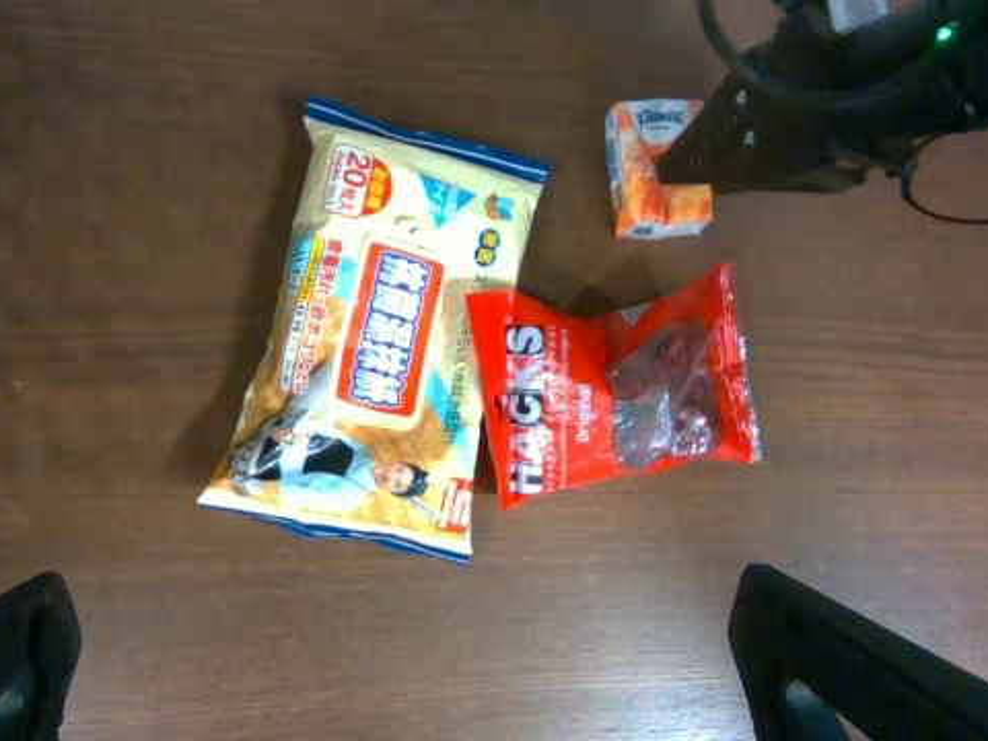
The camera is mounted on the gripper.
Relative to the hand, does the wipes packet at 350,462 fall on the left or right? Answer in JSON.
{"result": "left"}
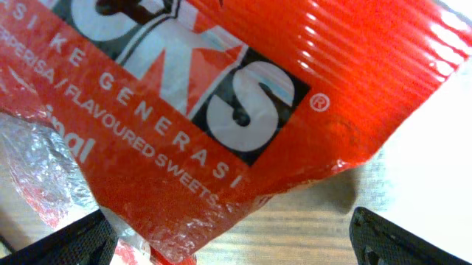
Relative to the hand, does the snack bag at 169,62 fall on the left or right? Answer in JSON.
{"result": "left"}
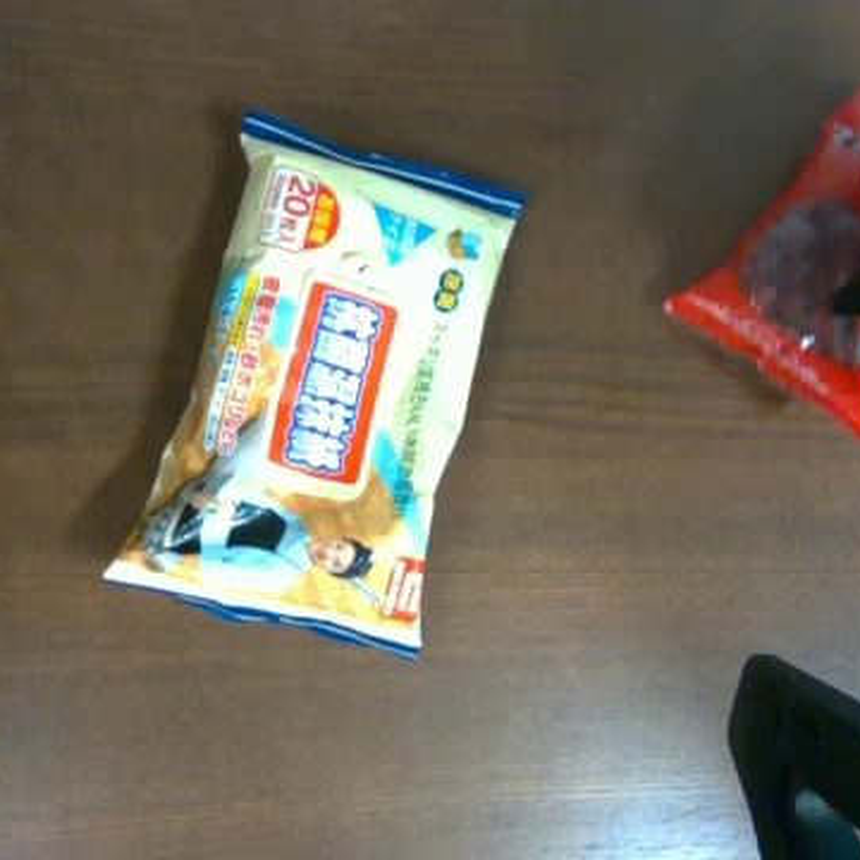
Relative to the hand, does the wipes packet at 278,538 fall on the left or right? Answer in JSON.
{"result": "left"}
